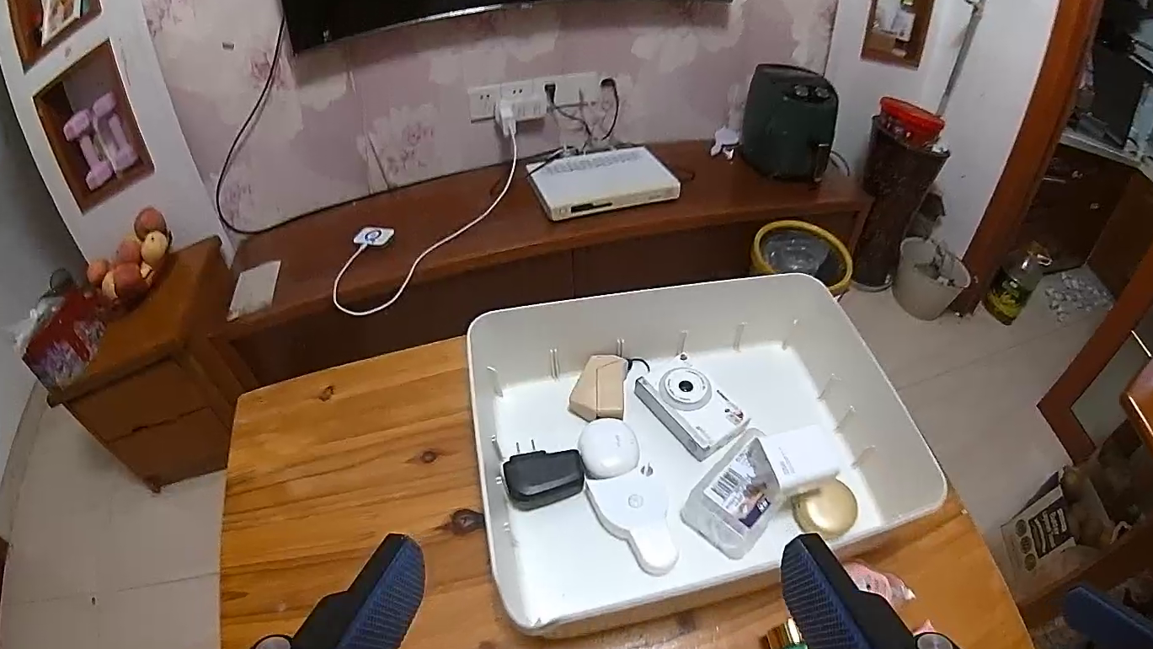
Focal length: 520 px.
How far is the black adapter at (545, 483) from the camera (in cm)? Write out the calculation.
True size ≈ 4.1 cm
Opposite edges: (537, 450), (550, 503)
Size in the image = √((550 - 537)² + (503 - 450)²) = 55 px
Depth = focal length × true size / size in the image = 520 × 4.1 / 55 = 38.8 cm
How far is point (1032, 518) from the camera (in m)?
0.90
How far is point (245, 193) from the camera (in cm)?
104.2
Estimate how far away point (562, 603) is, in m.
0.34
